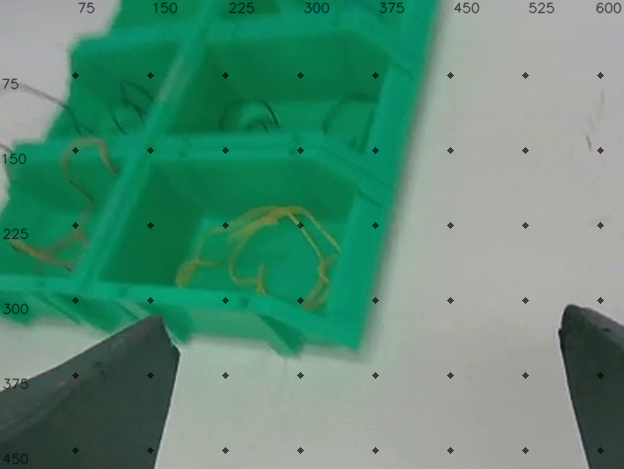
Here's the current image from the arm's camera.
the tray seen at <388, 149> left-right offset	12 millimeters to the right
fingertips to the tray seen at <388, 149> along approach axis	270 millimeters
